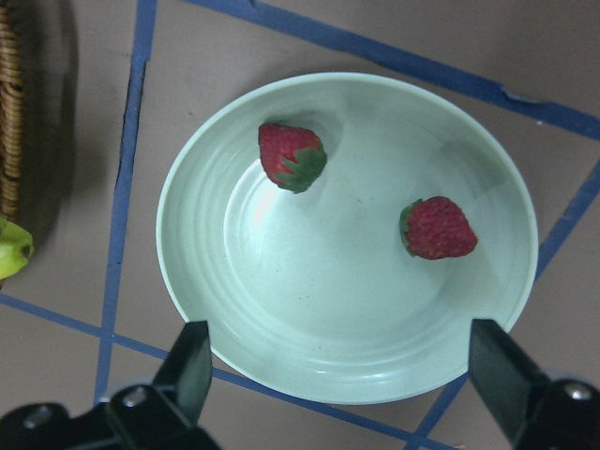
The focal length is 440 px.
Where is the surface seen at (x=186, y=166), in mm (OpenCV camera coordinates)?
(-60, -29, 218)

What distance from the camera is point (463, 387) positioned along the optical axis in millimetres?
289

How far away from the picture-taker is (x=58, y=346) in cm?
32.9

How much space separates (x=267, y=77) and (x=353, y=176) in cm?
6.6

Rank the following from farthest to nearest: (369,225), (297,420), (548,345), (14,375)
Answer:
(14,375) > (297,420) > (548,345) > (369,225)

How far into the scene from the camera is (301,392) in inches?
10.87

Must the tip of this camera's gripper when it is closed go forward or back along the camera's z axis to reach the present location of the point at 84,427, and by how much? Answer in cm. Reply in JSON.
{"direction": "back", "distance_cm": 6.2}

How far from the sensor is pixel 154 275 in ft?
0.932

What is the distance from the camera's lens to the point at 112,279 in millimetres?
291

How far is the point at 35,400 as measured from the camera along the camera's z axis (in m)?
0.364

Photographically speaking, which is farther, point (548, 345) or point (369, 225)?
point (548, 345)

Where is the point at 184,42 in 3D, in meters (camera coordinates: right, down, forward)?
(-0.061, -0.089, 0.216)

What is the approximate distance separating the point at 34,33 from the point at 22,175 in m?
0.086

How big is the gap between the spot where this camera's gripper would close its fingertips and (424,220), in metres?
0.083

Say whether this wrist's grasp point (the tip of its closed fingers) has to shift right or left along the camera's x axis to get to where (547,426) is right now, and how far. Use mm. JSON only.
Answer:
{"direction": "right", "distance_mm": 35}

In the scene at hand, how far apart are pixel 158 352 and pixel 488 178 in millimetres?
249

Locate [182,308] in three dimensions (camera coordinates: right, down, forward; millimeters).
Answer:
(-74, 50, 258)

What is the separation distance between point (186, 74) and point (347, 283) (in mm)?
144

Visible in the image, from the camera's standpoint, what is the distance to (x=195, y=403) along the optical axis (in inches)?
4.97

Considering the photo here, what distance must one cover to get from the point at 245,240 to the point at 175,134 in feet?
0.228

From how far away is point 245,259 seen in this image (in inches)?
10.14

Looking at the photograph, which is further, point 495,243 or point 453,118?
point 495,243

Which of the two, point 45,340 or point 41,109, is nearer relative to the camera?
point 41,109

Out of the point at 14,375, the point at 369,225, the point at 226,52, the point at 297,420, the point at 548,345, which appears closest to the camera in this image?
the point at 226,52

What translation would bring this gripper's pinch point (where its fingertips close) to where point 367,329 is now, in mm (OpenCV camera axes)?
(25, 26, 109)

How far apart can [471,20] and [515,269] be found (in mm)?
122

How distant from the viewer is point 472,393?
0.952 ft
